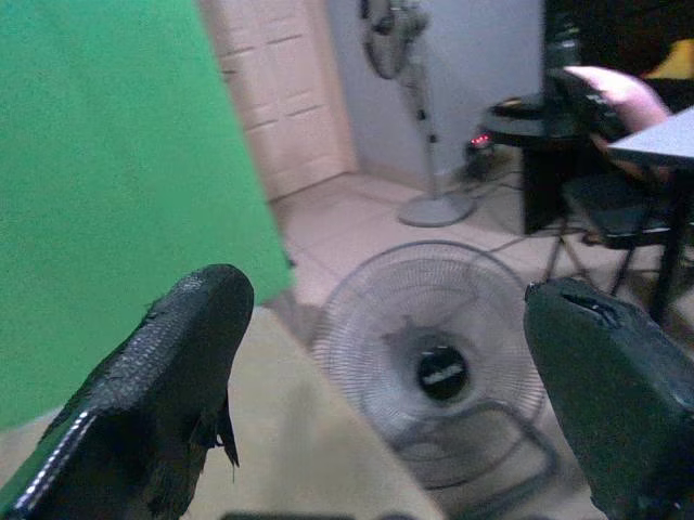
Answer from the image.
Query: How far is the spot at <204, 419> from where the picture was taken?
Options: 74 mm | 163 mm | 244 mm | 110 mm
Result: 74 mm
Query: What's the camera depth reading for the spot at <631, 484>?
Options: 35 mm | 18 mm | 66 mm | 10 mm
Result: 66 mm
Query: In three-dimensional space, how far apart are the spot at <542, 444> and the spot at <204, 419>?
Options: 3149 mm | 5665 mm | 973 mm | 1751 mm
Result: 973 mm
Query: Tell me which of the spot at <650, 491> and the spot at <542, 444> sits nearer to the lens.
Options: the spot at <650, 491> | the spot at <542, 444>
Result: the spot at <650, 491>
